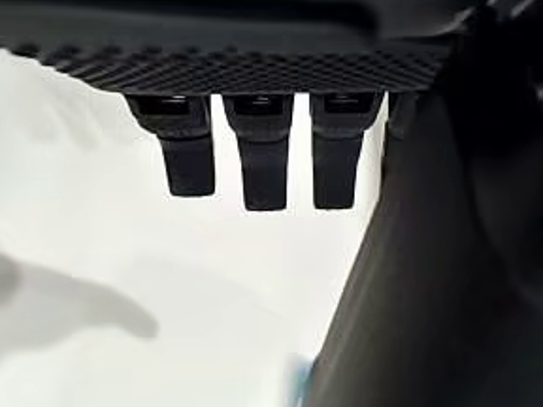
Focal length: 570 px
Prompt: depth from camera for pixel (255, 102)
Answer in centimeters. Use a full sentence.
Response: Pixel (255, 102) sits 13.2 centimeters from the camera.

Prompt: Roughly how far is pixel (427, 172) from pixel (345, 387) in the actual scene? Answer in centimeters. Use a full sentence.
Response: From pixel (427, 172) to pixel (345, 387) it is 3.4 centimeters.

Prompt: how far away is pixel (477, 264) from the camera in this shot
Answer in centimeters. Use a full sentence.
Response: Pixel (477, 264) is at a depth of 6.2 centimeters.

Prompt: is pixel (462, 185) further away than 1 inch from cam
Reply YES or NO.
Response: YES

